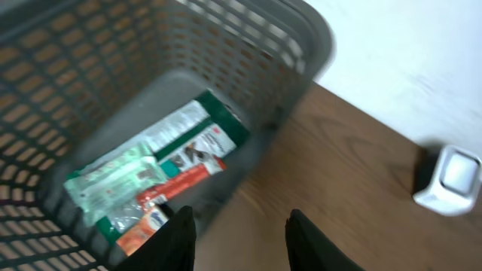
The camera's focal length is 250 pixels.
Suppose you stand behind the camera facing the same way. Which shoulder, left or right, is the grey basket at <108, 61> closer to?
left
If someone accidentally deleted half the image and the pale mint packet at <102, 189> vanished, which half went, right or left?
left
